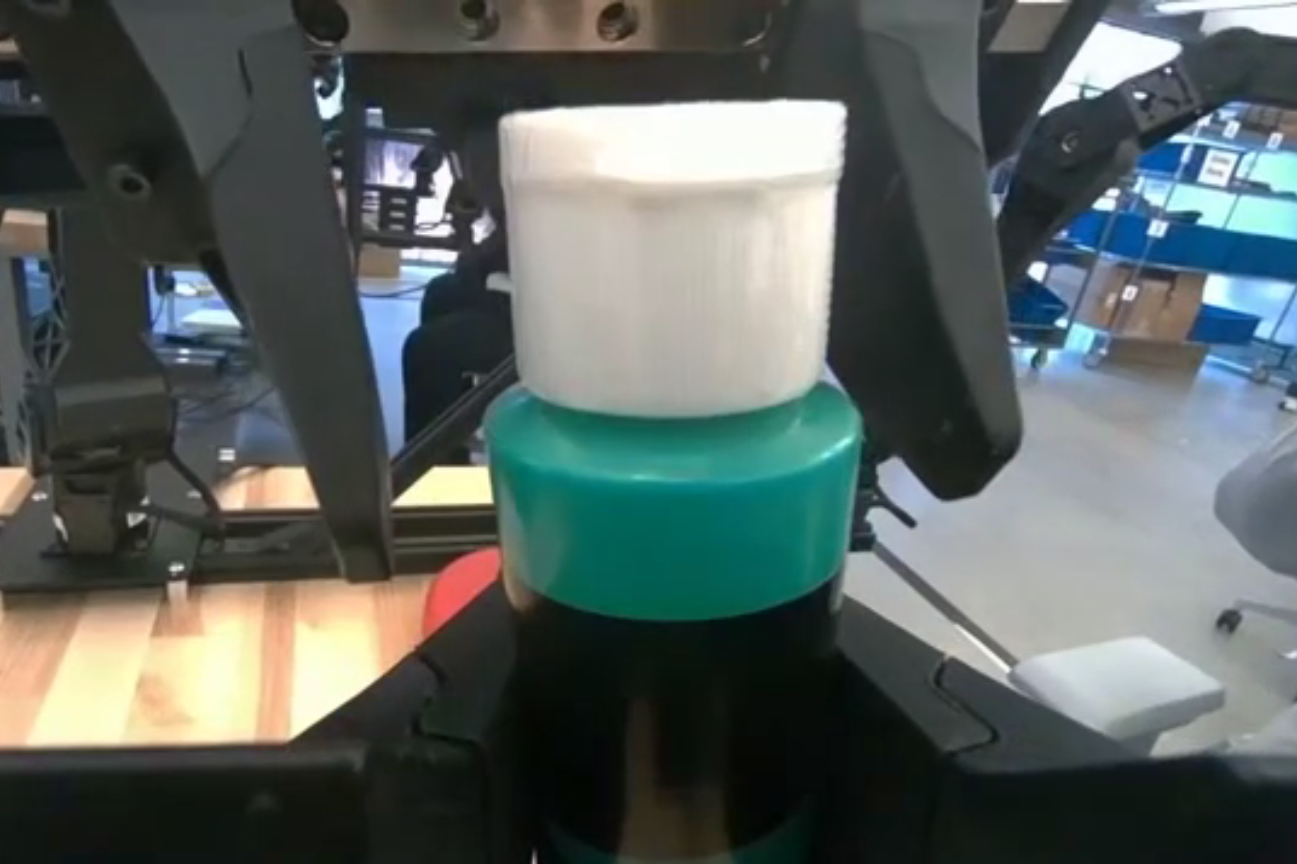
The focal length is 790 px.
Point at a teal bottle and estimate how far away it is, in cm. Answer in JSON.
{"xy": [671, 523], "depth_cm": 6.2}
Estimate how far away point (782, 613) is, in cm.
6.7
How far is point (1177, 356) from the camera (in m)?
5.325
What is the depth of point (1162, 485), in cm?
353.1
